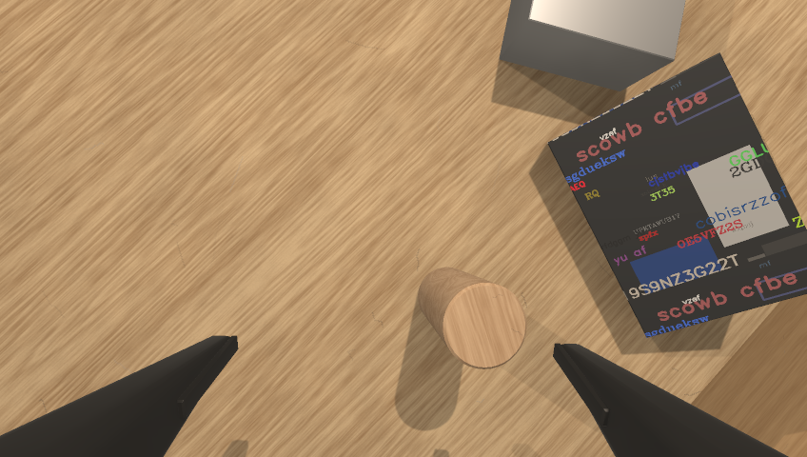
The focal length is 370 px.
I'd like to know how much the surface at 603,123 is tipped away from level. Around 30°
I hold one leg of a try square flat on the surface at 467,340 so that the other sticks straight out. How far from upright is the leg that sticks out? Around 0°
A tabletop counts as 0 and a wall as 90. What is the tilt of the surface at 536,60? Around 90°
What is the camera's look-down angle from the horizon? Around 84°
